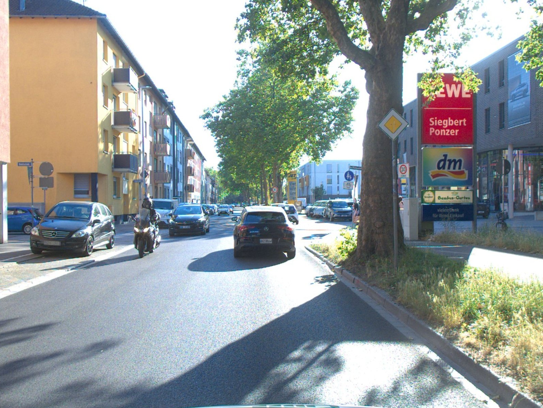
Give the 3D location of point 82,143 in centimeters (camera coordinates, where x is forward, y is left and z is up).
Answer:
(3369, 1166, 351)

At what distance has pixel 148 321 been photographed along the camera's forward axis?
7215 mm

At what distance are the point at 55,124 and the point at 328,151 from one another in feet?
82.2

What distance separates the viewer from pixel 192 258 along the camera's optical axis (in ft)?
51.0

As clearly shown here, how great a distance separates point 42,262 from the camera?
50.0ft

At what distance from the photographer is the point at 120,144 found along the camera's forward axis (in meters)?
40.0

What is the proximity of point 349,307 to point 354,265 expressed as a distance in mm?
3995

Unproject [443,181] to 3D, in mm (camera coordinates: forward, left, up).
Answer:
(21080, -6605, 811)

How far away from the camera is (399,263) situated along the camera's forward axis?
36.5 feet

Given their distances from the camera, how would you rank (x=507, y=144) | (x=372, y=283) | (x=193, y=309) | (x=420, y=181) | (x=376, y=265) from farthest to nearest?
(x=507, y=144), (x=420, y=181), (x=376, y=265), (x=372, y=283), (x=193, y=309)

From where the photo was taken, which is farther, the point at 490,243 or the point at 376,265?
the point at 490,243

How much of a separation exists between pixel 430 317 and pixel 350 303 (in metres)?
1.85

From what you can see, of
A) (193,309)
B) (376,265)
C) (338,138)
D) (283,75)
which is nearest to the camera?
(193,309)

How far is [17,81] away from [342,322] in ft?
106

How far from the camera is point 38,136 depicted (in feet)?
110

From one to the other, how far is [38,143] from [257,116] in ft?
72.3

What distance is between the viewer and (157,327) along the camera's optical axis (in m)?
6.93

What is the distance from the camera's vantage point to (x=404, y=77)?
12316 mm

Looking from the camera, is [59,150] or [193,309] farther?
[59,150]

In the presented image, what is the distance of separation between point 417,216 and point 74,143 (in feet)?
73.6

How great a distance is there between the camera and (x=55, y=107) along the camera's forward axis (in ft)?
110

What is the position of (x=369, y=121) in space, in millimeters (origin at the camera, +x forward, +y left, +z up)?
(12408, -2212, 1785)
